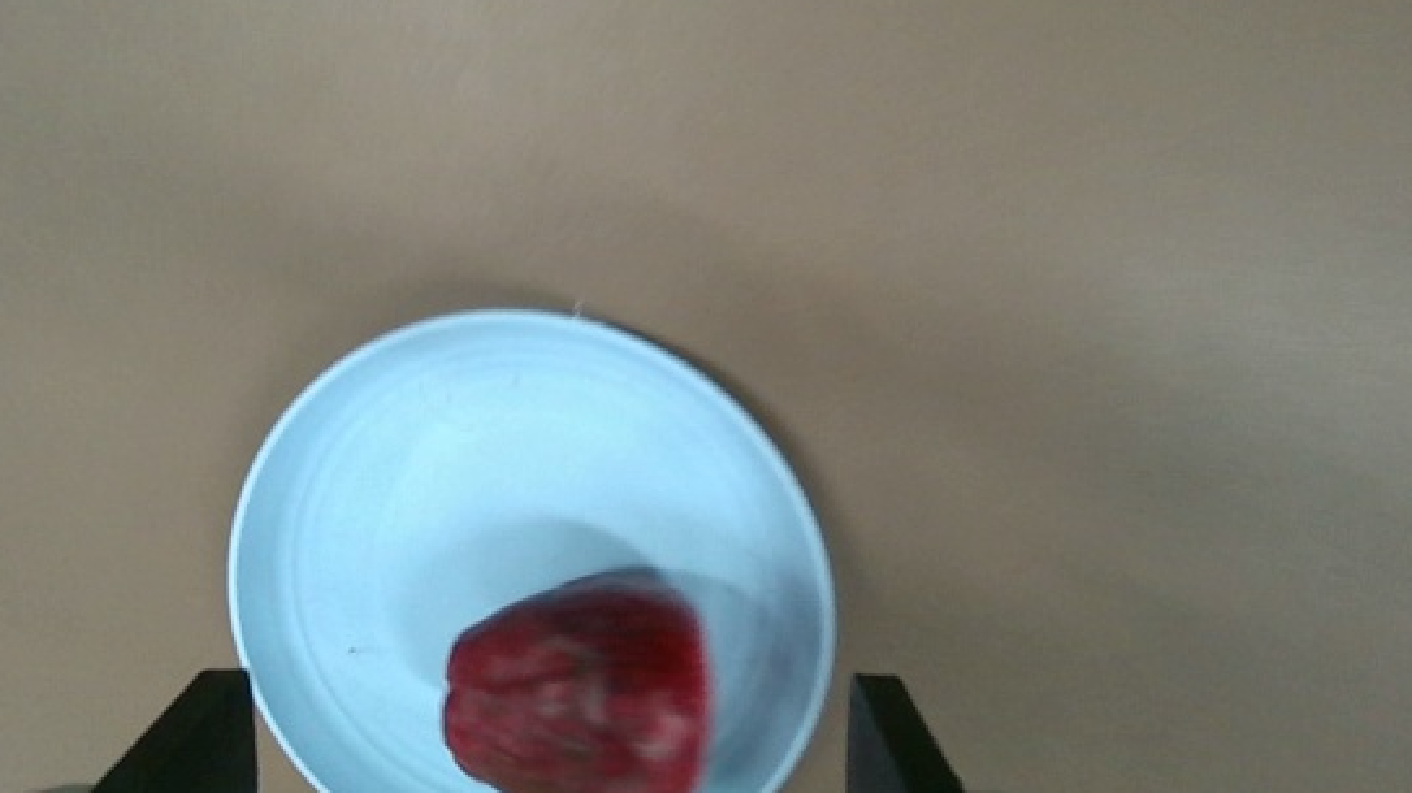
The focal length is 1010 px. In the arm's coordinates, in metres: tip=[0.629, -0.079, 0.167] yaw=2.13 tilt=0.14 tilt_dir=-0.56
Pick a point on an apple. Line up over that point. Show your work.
Apple: pixel (581, 700)
Going straight down, the gripper lands at: (645, 468)
Gap right in the image ≈ -0.015 m
Gap up in the image ≈ -0.056 m
Image right, in the arm's axes = (cos(yaw), sin(yaw)) = (cos(2.13), sin(2.13)) = (-0.531, 0.848)
Image up, in the arm's axes = (-sin(yaw), cos(yaw)) = (-0.848, -0.531)
Move = gap right · image right + gap up · image up = -0.015 · (-0.531, 0.848) + (-0.056) · (-0.848, -0.531) = (0.055, 0.017) m
Goal = tip + move = (0.629, -0.079) + (0.055, 0.017) = (0.684, -0.062) m
Length of the move = √(0.055² + 0.017²) = 0.058 m
Lined up before the move (within 0.02 m)? 0.058 ≥ 0.02, so no
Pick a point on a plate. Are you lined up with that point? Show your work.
Plate: pixel (425, 471)
Going straight down, the gripper lands at: (645, 468)
Gap right in the image ≈ -0.075 m
Gap up in the image ≈ -0.003 m
Image right, in the arm's axes = (cos(yaw), sin(yaw)) = (cos(2.13), sin(2.13)) = (-0.531, 0.848)
Image up, in the arm's axes = (-sin(yaw), cos(yaw)) = (-0.848, -0.531)
Move = gap right · image right + gap up · image up = -0.075 · (-0.531, 0.848) + (-0.003) · (-0.848, -0.531) = (0.042, -0.062) m
Goal = tip + move = (0.629, -0.079) + (0.042, -0.062) = (0.671, -0.141) m
Length of the move = √(0.042² + (-0.062)²) = 0.075 m
Lined up (within 0.02 m)? 0.075 ≥ 0.02, so no
